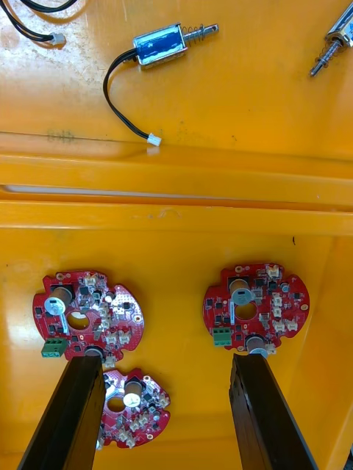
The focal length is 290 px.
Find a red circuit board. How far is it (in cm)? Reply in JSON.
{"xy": [279, 305], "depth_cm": 24.0}
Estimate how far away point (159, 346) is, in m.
0.265
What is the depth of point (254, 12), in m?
0.179
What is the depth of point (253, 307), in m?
0.252
